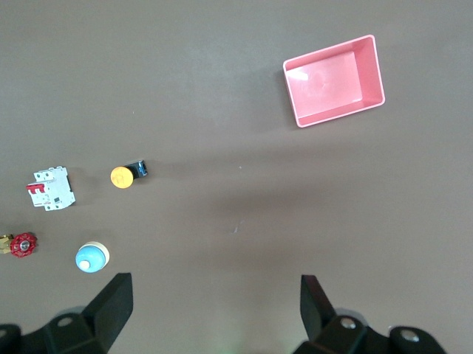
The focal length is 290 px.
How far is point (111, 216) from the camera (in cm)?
59.7
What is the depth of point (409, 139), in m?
0.54
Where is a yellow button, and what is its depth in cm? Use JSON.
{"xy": [120, 176], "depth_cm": 49.6}
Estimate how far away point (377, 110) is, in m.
0.53
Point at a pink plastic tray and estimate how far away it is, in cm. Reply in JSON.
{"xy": [334, 82], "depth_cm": 51.5}
